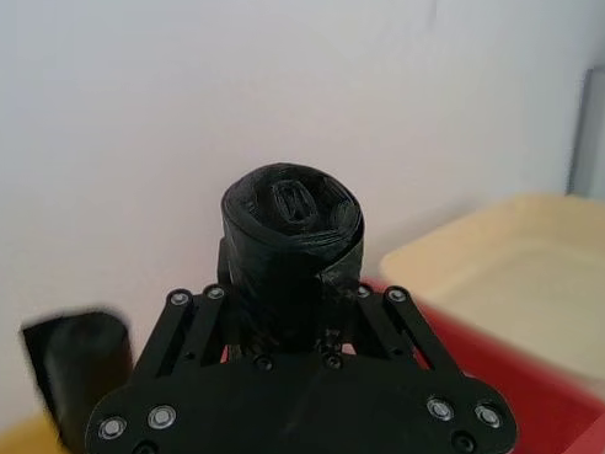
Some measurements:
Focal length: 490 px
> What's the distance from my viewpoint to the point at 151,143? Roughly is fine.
It's about 40 centimetres away.
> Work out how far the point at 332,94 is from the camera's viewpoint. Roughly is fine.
Maybe 51 centimetres.
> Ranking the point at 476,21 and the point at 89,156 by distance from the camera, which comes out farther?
The point at 476,21 is more distant.
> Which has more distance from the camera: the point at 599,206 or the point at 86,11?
The point at 599,206 is further.
